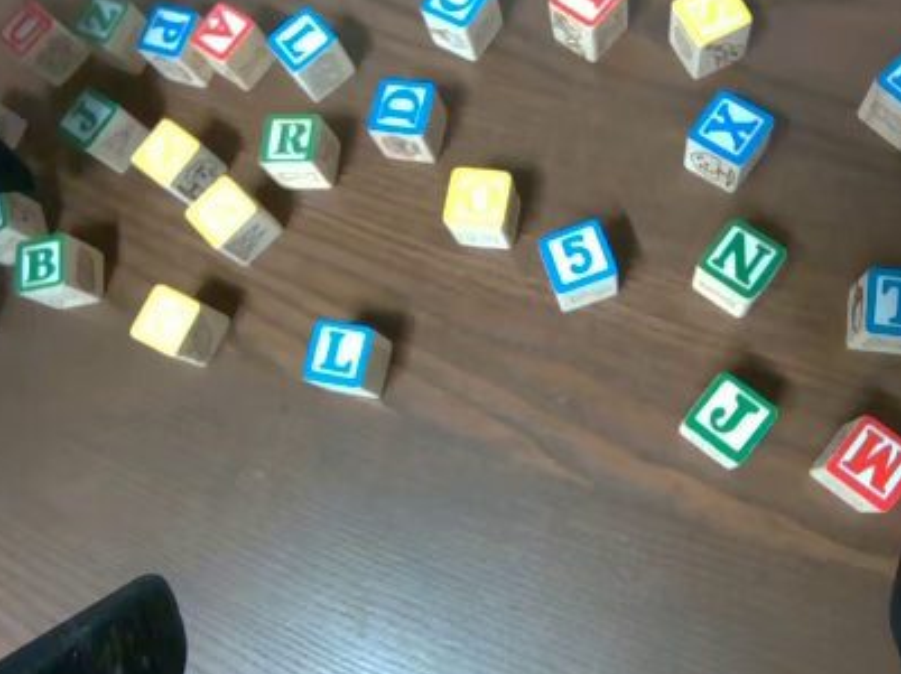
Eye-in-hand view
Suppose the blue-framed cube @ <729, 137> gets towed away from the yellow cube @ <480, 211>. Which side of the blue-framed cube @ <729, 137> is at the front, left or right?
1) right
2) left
1) right
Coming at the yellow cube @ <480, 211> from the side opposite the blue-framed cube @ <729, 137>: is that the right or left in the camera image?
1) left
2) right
1) left
